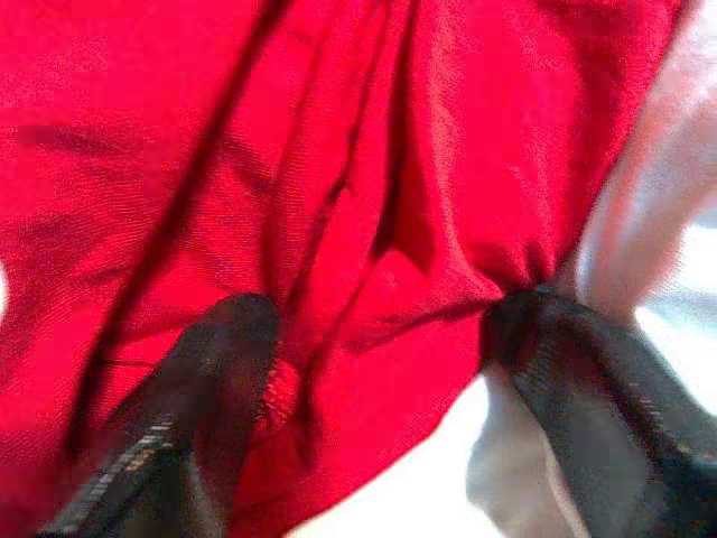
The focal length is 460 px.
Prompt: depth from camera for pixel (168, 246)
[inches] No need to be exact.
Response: About 4 inches from the camera.

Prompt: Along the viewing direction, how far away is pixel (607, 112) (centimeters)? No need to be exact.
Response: Its depth is about 8 centimeters.

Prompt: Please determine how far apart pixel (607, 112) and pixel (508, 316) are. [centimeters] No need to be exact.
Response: I'd say 4 centimeters.

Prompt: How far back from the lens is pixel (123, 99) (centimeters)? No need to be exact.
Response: 8 centimeters.

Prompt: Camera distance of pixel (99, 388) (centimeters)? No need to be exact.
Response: That's 9 centimeters.

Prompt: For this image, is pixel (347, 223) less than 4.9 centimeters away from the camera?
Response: no

